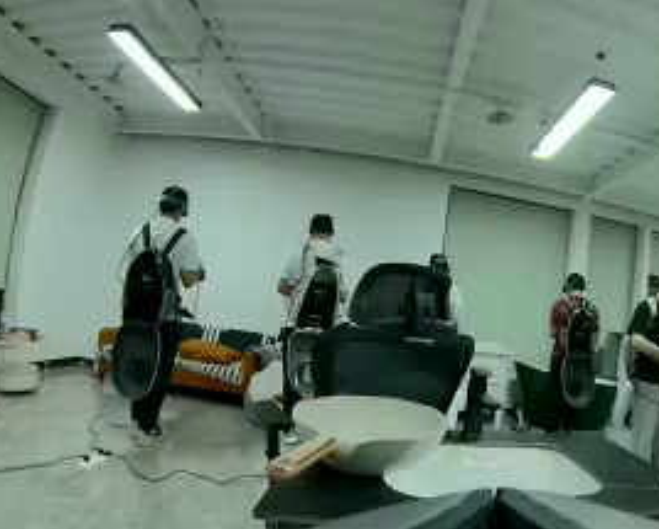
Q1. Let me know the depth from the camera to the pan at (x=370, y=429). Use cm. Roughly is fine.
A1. It's about 81 centimeters away.

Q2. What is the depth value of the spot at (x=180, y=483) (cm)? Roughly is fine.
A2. Roughly 202 centimeters.

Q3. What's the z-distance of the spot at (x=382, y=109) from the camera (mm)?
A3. That's 3476 millimeters.

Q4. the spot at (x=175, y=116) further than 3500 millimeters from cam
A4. Yes.

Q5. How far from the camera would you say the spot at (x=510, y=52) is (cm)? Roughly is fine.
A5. Around 217 centimeters.

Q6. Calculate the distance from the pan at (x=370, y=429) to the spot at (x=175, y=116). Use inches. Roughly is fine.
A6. Close to 180 inches.

